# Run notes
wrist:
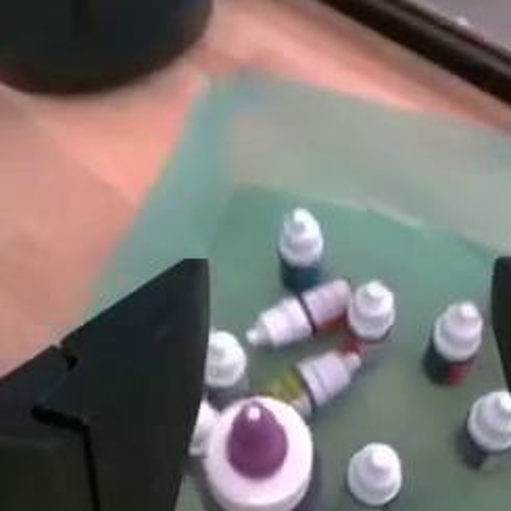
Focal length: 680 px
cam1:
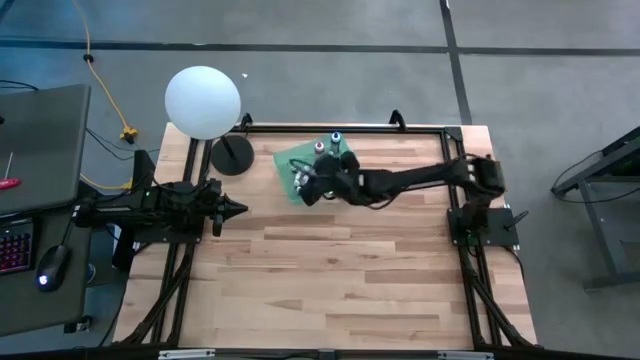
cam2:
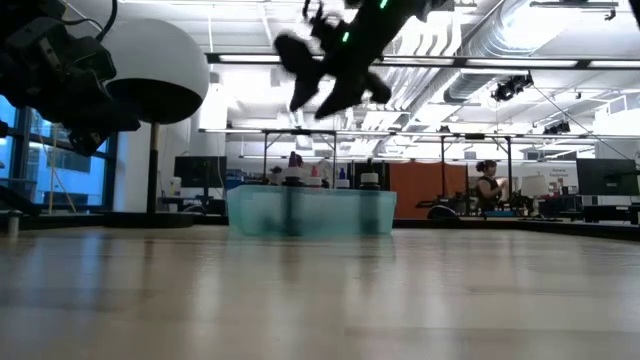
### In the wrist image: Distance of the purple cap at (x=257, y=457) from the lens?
Approx. 6.5 inches

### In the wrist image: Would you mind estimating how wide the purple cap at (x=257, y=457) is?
Approx. 0.6 inches

